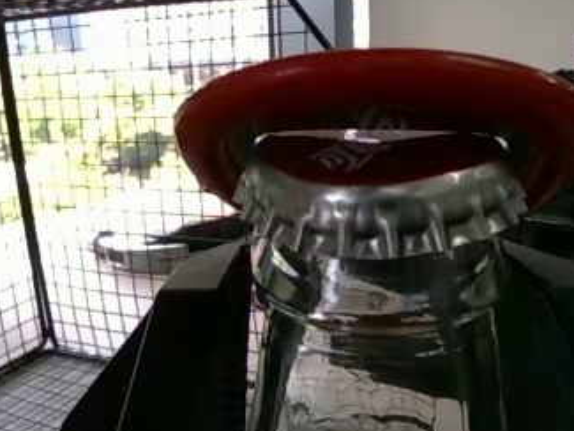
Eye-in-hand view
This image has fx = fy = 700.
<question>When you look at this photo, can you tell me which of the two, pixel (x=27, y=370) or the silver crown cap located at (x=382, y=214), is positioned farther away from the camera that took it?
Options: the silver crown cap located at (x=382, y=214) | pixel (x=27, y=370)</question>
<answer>pixel (x=27, y=370)</answer>
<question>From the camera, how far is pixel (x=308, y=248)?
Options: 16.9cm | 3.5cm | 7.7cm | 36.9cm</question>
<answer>7.7cm</answer>
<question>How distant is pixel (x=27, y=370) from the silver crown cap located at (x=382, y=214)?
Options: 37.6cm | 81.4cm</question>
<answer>37.6cm</answer>
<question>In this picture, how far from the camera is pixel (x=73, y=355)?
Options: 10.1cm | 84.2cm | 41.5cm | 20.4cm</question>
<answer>41.5cm</answer>
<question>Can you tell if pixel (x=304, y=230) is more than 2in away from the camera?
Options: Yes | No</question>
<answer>Yes</answer>
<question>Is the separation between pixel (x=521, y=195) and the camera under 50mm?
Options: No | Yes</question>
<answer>No</answer>
